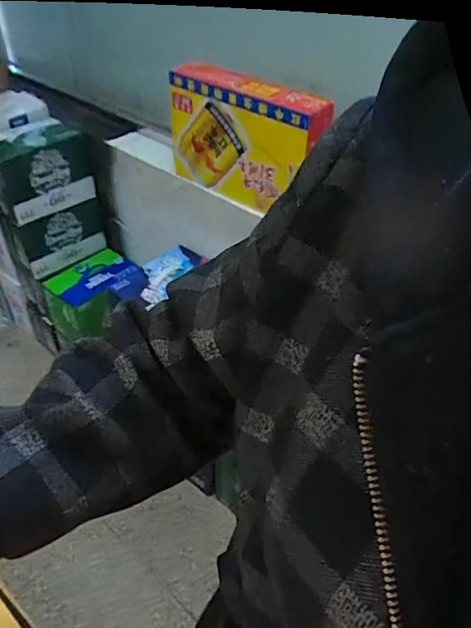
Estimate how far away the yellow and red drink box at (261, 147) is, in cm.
114.8
